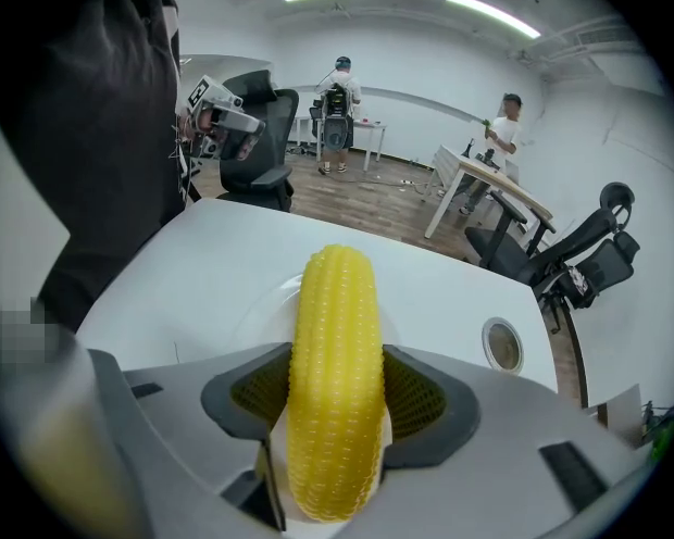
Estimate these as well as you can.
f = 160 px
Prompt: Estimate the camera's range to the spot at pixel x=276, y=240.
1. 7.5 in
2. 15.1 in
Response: 1.

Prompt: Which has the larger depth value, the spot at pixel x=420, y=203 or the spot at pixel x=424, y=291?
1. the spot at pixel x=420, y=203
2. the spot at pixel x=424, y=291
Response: 1.

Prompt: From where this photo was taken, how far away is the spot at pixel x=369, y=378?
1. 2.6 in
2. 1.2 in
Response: 1.

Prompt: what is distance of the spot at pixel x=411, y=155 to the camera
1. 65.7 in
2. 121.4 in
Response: 2.

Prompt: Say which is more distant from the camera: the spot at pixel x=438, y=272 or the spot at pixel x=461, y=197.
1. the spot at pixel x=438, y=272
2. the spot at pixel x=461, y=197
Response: 2.

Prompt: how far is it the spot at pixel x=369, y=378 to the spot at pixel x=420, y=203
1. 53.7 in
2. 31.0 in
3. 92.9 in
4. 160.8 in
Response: 3.

